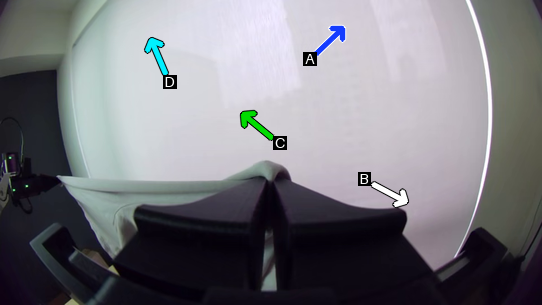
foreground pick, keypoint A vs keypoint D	keypoint A
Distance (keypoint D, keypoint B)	86.2 cm
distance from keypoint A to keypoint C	30.5 cm
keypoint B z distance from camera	40.2 cm
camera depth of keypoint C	45.6 cm
